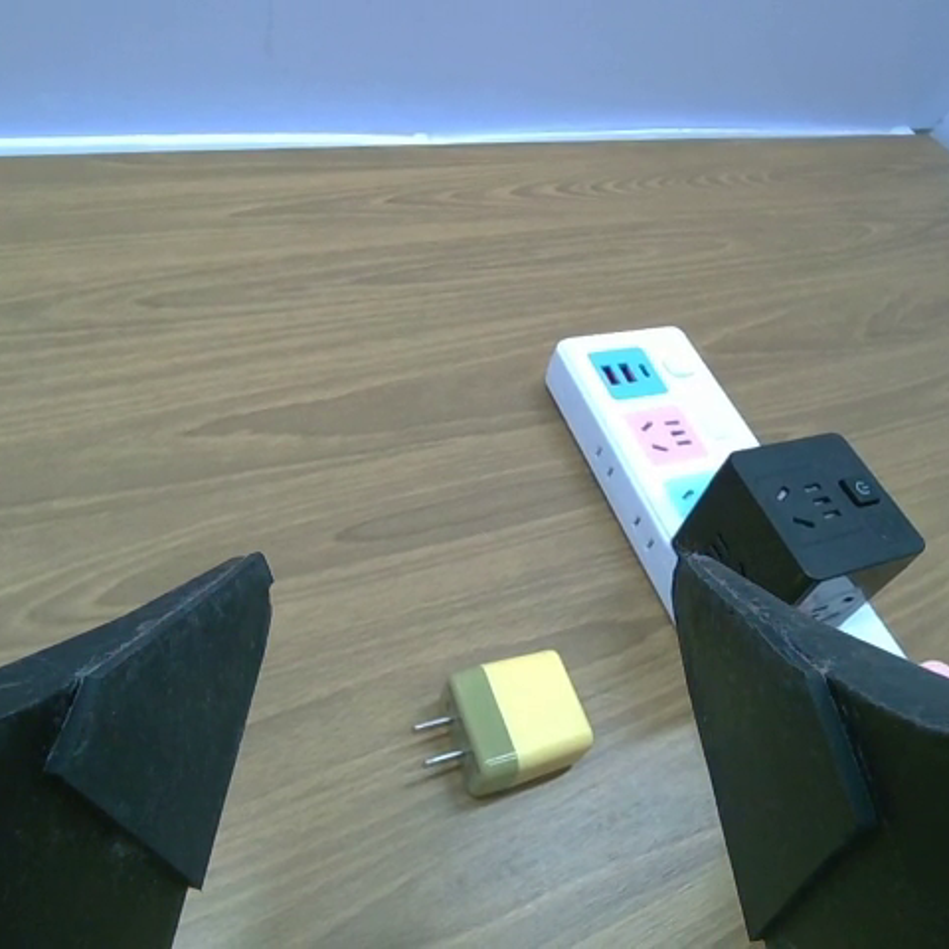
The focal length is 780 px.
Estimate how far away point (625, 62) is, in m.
0.587
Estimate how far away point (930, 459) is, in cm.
45.0
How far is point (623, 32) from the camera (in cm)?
56.7
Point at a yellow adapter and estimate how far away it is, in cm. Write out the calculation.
Location: (517, 722)
Endpoints: (453, 741), (578, 700)
Apparent span = sqrt((578 - 453)**2 + (741 - 700)**2) = 132 px
True span ~ 4.8 cm
Depth = focal length * true span / apparent span = 780 * 4.8 / 132 = 28.4 cm
